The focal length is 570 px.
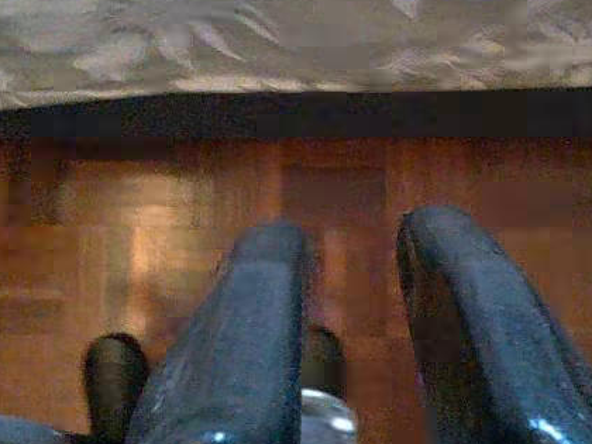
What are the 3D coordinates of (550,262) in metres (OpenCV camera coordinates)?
(0.310, 0.050, 0.671)

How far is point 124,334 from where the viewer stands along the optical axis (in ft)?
2.252

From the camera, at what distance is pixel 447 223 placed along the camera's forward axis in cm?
8.7

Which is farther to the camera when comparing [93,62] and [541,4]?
[93,62]

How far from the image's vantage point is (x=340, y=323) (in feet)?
2.247

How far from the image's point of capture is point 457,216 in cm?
8.9

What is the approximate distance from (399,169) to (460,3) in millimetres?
349

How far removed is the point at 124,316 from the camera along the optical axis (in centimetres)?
70.6

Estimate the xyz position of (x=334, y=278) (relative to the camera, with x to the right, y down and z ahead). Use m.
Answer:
(0.046, 0.068, 0.689)

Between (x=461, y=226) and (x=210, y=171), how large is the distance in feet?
2.073

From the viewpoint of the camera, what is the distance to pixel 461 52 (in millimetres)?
391

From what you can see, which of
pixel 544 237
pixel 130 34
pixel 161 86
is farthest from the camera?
pixel 544 237

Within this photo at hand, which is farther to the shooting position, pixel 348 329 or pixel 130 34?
pixel 348 329

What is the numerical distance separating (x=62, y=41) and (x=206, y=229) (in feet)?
1.076

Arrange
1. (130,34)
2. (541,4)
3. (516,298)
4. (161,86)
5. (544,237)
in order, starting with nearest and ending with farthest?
(516,298)
(541,4)
(130,34)
(161,86)
(544,237)

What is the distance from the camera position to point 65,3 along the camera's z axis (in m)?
0.360

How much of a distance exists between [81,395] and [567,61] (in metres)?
0.641

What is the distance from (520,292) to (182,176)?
661 millimetres

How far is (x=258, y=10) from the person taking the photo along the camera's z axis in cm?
35.4

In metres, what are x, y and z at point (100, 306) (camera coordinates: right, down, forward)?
(-0.236, 0.102, 0.710)

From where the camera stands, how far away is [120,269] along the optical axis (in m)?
0.708

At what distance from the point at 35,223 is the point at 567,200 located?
653mm
